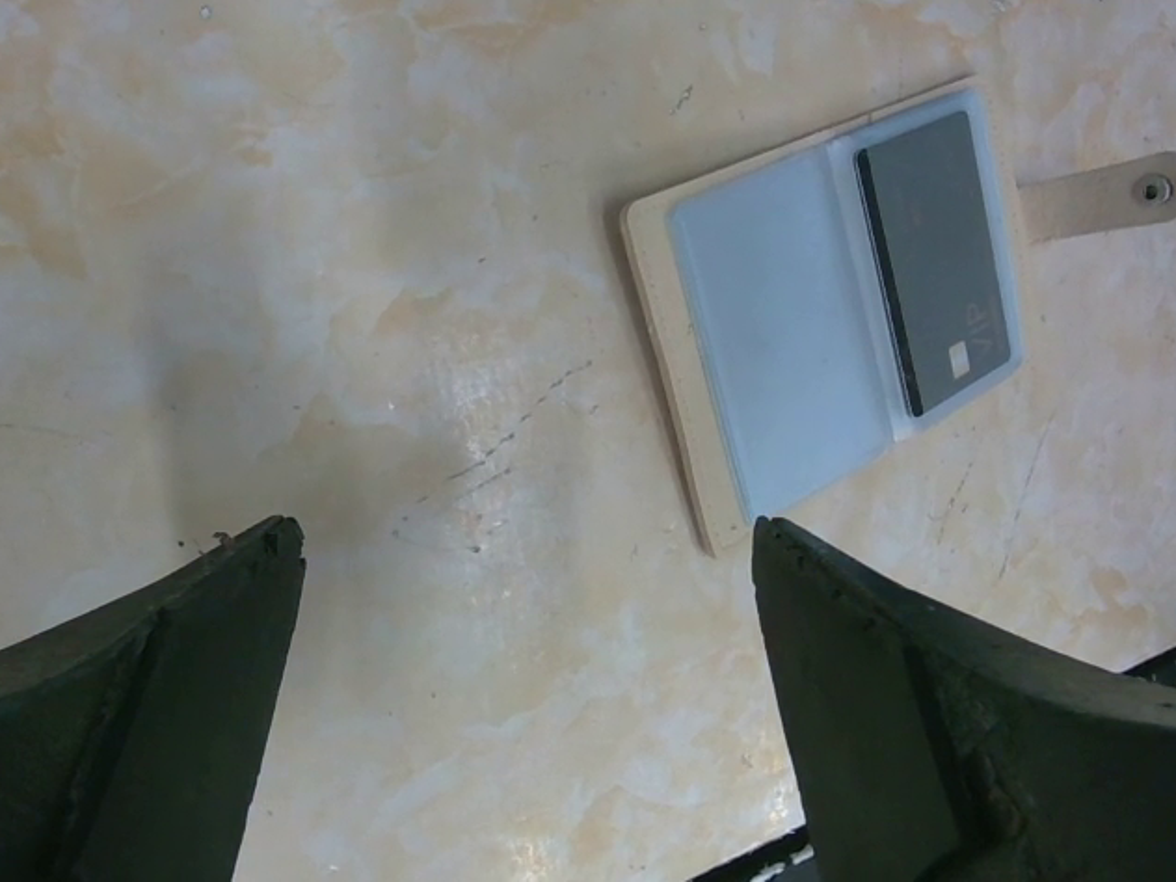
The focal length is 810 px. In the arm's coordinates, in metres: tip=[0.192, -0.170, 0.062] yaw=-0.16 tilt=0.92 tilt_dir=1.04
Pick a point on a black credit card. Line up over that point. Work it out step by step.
Black credit card: pixel (920, 179)
Spot straight below the gripper: (434, 508)
Offset right in the picture ≈ 0.153 m
Offset up in the picture ≈ 0.096 m
Picture right, in the arm's axes = (cos(yaw), sin(yaw)) = (cos(-0.16), sin(-0.16)) = (0.987, -0.159)
Picture up, in the arm's axes = (-sin(yaw), cos(yaw)) = (0.159, 0.987)
Move = offset right × picture right + offset up × picture up = 0.153 × (0.987, -0.159) + 0.096 × (0.159, 0.987) = (0.166, 0.070) m
Goal = tip + move = (0.192, -0.170) + (0.166, 0.070) = (0.358, -0.100) m
Length of the move = √(0.166² + 0.070²) = 0.180 m
Lined up to begin with (within 0.02 m)? 0.180 ≥ 0.02, so no
